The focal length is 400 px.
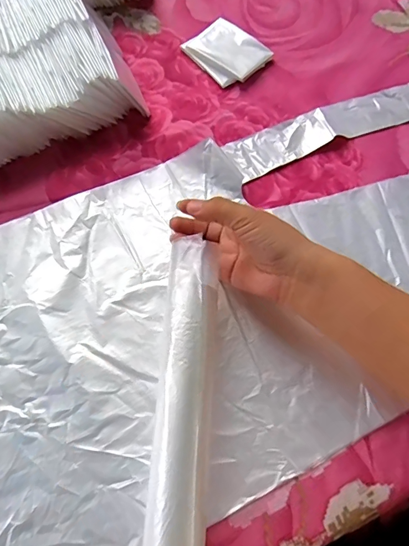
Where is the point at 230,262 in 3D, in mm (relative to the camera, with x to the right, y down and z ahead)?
(23, -9, 354)

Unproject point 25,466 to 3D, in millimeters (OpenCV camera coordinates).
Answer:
(-137, 148, 308)

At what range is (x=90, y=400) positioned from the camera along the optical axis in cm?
32.6

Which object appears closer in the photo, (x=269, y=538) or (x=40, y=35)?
(x=269, y=538)

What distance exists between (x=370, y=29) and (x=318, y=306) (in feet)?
1.307

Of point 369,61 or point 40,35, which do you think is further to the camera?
point 369,61

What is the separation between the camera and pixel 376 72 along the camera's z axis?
18.76 inches

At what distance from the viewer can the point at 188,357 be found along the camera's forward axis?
29.2cm

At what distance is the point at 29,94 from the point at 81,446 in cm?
32.0

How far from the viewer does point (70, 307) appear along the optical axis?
35.4 cm

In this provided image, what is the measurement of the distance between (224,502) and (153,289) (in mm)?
179

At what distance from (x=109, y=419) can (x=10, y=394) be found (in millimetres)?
84

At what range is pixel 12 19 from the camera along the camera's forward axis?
420 mm

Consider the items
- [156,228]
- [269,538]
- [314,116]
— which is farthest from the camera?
[314,116]

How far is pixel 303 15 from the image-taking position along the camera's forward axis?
1.643 feet

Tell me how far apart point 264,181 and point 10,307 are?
26.9 cm

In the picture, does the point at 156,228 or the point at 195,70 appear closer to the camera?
the point at 156,228

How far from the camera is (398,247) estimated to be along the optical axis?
0.385m

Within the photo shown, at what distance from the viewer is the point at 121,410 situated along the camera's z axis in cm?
32.4

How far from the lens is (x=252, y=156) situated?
0.422 meters

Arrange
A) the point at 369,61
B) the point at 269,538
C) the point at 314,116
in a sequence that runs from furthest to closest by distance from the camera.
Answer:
the point at 369,61, the point at 314,116, the point at 269,538

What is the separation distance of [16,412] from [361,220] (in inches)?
13.85

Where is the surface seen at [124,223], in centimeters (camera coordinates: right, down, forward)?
(-7.7, -4.7, 38.9)
